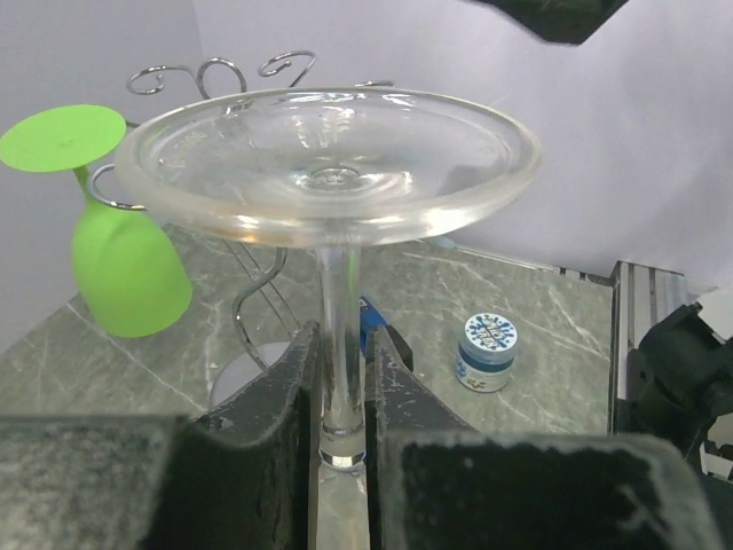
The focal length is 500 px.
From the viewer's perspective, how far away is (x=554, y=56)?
24.27 inches

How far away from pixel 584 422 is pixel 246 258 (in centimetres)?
51.3

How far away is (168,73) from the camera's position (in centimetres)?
75.2

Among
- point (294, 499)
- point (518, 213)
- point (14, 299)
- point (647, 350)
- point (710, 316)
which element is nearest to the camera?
point (294, 499)

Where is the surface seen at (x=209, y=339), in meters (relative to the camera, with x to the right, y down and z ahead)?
(-0.200, 0.082, 0.629)

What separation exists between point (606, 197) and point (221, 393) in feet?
1.896

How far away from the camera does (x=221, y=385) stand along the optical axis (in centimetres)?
54.9

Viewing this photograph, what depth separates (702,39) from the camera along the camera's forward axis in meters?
0.549

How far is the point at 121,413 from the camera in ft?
1.786

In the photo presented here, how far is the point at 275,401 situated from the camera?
88 millimetres

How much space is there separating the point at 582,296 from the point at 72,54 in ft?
2.411

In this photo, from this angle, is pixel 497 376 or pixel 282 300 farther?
pixel 282 300

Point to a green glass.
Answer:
[123, 246]

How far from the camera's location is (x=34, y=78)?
568 mm

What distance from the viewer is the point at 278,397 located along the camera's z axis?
91 mm

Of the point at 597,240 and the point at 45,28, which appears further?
the point at 597,240

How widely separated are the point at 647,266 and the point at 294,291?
0.531m

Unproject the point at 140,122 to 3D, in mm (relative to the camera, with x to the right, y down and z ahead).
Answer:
(-332, -224, 726)
